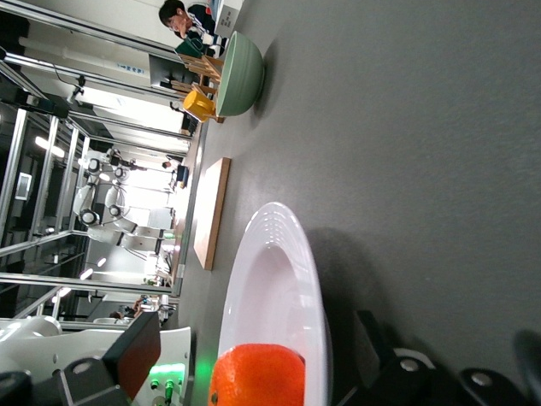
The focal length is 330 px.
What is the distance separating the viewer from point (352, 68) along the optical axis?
0.234 meters

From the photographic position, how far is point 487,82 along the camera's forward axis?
4.93 inches

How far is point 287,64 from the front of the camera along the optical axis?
0.397 metres

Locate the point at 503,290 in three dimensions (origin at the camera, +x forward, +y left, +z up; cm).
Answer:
(10.6, -7.6, -2.8)

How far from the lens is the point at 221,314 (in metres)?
0.516

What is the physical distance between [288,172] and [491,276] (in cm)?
23.2

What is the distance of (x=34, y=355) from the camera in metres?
0.607

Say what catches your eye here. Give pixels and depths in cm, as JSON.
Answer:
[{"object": "orange", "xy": [257, 377], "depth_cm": 17.8}, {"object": "plate", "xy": [275, 280], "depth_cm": 26.9}]

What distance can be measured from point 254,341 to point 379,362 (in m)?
0.193

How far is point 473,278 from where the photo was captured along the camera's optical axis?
0.382 feet

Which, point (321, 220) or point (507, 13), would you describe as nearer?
point (507, 13)

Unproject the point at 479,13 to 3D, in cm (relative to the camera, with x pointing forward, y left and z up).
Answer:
(13.4, -8.6, 7.8)

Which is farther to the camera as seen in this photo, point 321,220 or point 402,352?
point 321,220

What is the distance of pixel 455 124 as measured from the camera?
0.137 metres

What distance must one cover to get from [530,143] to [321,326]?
3.93 inches

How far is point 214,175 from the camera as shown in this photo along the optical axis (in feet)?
2.584

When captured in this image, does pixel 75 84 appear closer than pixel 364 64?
No
